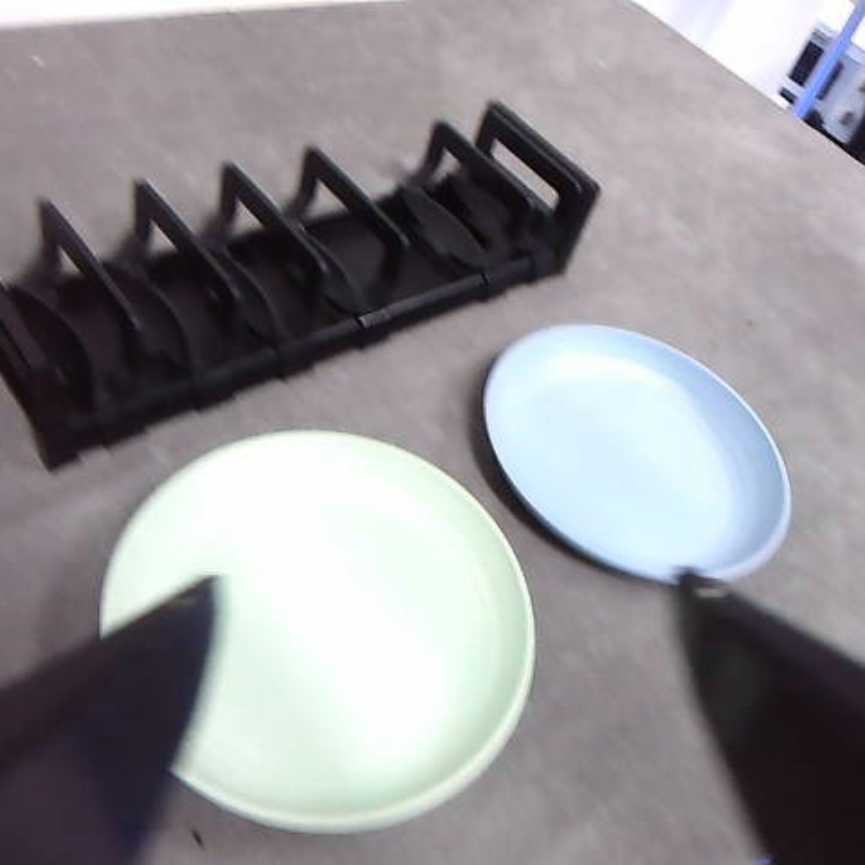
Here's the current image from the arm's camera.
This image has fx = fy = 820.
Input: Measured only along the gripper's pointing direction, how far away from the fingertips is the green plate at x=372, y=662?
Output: About 8.5 inches.
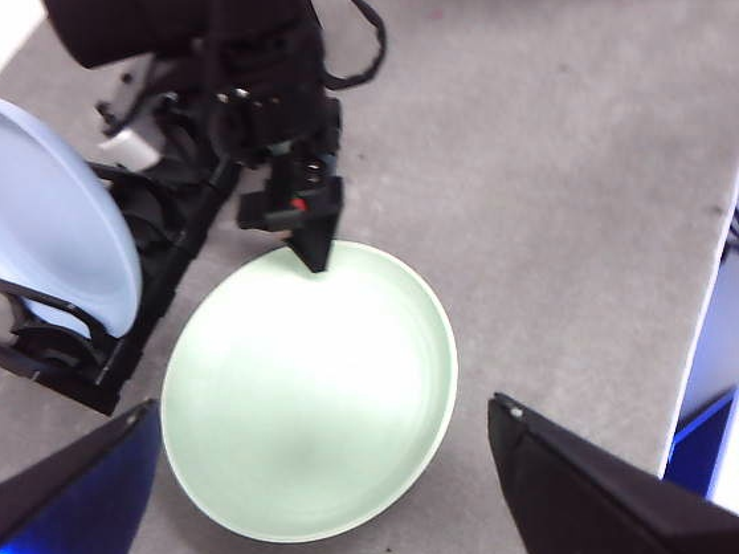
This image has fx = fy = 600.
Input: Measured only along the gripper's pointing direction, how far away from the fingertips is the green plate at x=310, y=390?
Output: About 9.5 inches.
